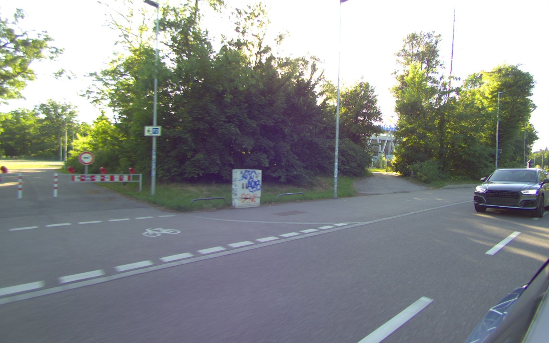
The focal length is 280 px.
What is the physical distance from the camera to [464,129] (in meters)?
30.2

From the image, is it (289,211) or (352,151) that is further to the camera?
(352,151)

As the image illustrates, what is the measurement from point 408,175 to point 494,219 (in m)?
23.1

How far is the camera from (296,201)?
42.7ft

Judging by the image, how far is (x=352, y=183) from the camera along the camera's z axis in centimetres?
2190

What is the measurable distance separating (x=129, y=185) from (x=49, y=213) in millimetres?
8571

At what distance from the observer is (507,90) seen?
3629 cm

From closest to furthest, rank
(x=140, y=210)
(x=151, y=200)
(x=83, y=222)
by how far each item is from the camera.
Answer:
(x=83, y=222), (x=140, y=210), (x=151, y=200)

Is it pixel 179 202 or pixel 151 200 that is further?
pixel 151 200

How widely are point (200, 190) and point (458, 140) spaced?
2743cm

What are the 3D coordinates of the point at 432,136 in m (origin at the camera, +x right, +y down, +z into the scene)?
(16.46, -3.09, 28.83)

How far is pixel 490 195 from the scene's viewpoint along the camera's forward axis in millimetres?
10065

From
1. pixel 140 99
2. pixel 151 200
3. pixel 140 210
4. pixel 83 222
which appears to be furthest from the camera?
pixel 140 99

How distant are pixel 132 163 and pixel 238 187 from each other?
12.7 m

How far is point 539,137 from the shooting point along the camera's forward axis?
210ft

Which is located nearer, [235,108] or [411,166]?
[235,108]

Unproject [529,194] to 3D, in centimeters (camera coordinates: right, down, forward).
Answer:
(849, 84, 933)

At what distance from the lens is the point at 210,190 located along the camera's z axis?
46.9ft

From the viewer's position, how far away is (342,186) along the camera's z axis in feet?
64.1

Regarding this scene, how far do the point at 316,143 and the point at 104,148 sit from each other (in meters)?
20.1

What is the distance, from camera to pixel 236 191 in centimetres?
1089

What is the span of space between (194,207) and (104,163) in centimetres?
1788

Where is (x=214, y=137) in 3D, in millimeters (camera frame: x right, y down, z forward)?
(-3000, -1602, 15175)
